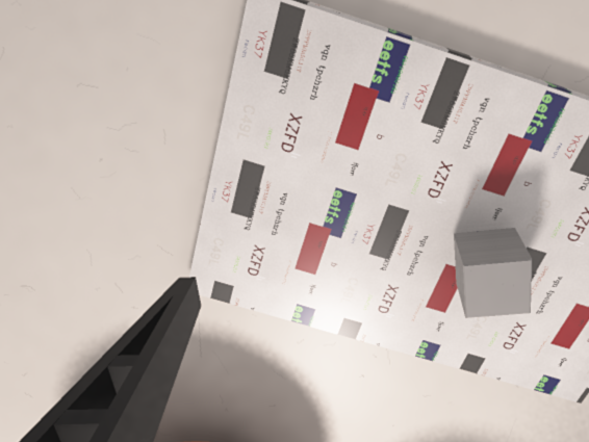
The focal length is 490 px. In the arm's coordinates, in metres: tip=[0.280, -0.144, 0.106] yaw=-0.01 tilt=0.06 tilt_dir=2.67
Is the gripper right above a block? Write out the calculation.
Block: at (492, 273)
Going straight down, the gripper lands at: (387, 140)
Offset right in the image ≈ 0.044 m
Offset up in the image ≈ -0.051 m
Image right, in the arm's axes = (cos(yaw), sin(yaw)) = (cos(-0.01), sin(-0.01)) = (1.000, -0.010)
Image up, in the arm's axes = (-sin(yaw), cos(yaw)) = (0.010, 1.000)
Move = offset right × image right + offset up × image up = 0.044 × (1.000, -0.010) + (-0.051) × (0.010, 1.000) = (0.043, -0.051) m
Goal = tip + move = (0.280, -0.144) + (0.043, -0.051) = (0.323, -0.195) m
Distance to move = √(0.043² + (-0.051)²) = 0.067 m
Lined up (within 0.02 m)? 0.067 ≥ 0.02, so no
